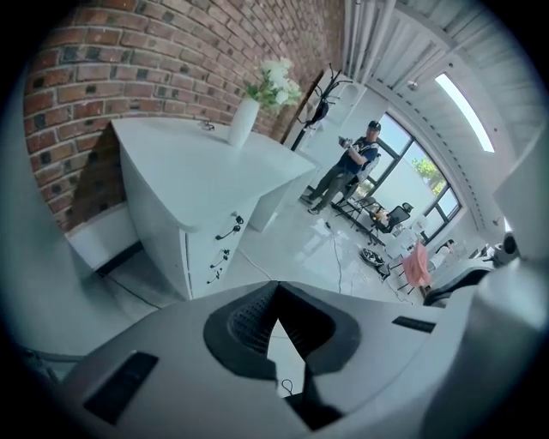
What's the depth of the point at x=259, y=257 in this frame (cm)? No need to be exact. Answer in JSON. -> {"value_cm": 104}
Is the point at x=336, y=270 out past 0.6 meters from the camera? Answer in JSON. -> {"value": true}
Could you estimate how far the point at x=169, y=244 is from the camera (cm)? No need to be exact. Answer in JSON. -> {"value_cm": 26}
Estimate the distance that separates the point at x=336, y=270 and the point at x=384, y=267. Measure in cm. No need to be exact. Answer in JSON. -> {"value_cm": 117}
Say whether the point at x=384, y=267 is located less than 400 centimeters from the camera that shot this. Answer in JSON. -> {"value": true}
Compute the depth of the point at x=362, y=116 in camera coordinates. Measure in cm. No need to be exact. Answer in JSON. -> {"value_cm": 204}
